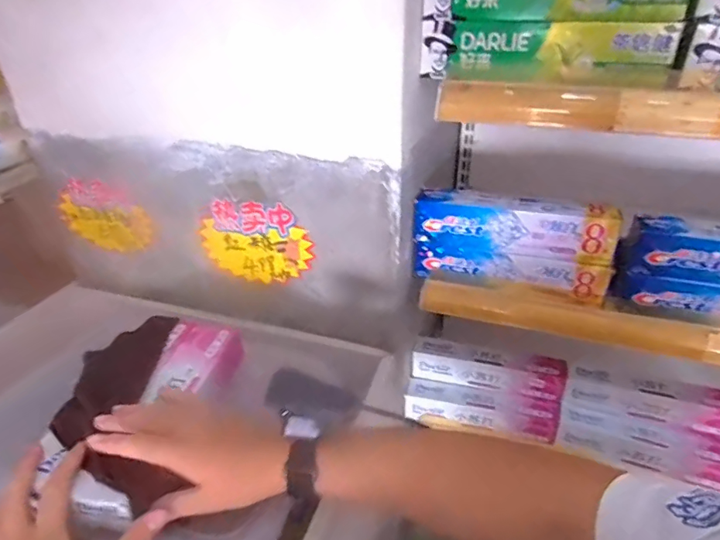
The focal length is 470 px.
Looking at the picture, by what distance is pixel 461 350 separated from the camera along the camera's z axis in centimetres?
75.3

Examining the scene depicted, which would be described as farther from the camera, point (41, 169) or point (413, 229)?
point (41, 169)

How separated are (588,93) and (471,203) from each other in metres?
0.170

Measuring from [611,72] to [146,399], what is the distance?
54.0 cm

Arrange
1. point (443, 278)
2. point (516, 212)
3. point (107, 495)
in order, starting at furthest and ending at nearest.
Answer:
point (443, 278), point (516, 212), point (107, 495)

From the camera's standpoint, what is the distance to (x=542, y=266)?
1.862ft

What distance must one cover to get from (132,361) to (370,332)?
0.287 m

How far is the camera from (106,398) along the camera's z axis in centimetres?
44.3

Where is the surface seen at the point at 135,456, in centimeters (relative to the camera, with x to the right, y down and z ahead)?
(-17.6, 14.6, 37.0)

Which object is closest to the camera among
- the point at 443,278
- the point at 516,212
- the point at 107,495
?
the point at 107,495

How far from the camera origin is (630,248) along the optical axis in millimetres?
536

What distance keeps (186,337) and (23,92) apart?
0.385m

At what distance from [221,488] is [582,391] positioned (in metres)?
0.543

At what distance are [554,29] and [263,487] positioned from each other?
494mm

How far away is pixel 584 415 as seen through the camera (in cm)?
70.1

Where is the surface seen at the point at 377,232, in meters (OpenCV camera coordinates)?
(0.020, -0.044, 0.553)

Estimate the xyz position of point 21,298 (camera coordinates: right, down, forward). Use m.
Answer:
(-0.829, 0.069, 1.158)

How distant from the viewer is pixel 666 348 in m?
0.562

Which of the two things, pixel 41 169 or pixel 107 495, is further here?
pixel 41 169

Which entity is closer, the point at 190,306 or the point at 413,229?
the point at 413,229

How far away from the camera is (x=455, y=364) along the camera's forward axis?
30.01 inches

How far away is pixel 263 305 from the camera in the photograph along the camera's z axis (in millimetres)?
661

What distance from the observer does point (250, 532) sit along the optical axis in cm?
39.3
